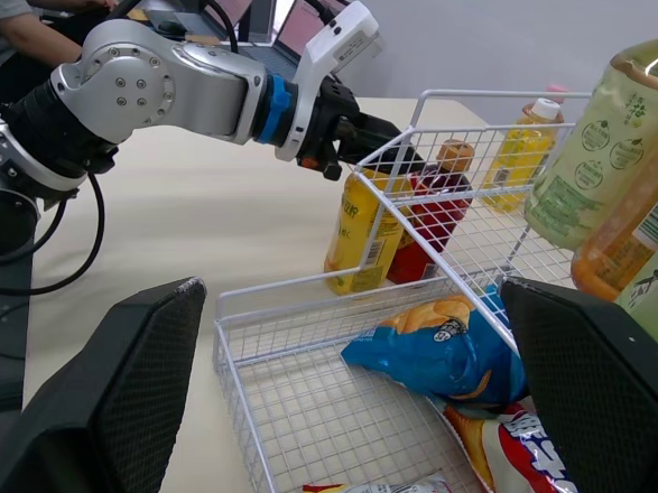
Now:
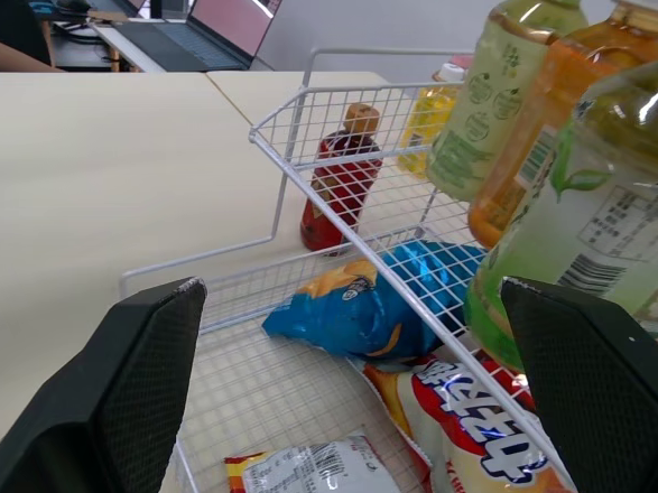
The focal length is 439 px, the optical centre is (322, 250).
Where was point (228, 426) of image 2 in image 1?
[305, 452]
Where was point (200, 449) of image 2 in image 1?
[278, 473]
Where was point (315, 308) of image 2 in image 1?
[401, 344]
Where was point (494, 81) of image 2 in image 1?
[614, 129]
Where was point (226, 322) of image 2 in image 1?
[307, 346]
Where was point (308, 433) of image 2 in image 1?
[384, 469]
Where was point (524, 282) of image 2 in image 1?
on the gripper
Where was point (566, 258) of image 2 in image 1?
out of view
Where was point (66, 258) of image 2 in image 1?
[162, 269]
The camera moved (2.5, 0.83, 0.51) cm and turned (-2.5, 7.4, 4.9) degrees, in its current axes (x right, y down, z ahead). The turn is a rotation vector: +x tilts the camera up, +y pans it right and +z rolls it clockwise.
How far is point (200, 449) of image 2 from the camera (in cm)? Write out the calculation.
In image 1: (278, 473)
Lens distortion: small
With the camera's turn undone = (278, 473) rotated by (2.5, -7.4, -4.9) degrees = (240, 459)
Shift in x = 240 - 200 = 40 px
Pixels from centre = 240 - 322 = -82 px
Depth = (focal length × move right - pixels from centre × move ahead) / shift = (439 × 2.5 - (-82) × 0.51) / 40 = (1097.5 - (-41.82)) / 40 = 1139.32 / 40 = 28.5 cm
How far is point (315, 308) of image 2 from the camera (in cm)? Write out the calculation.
In image 1: (401, 344)
Lens distortion: small
With the camera's turn undone = (401, 344) rotated by (2.5, -7.4, -4.9) degrees = (350, 318)
Shift in x = 350 - 315 = 35 px
Pixels from centre = 350 - 322 = 28 px
Depth = (focal length × move right - pixels from centre × move ahead) / shift = (439 × 2.5 - 28 × 0.51) / 35 = (1097.5 - 14.28) / 35 = 1083.22 / 35 = 30.9 cm
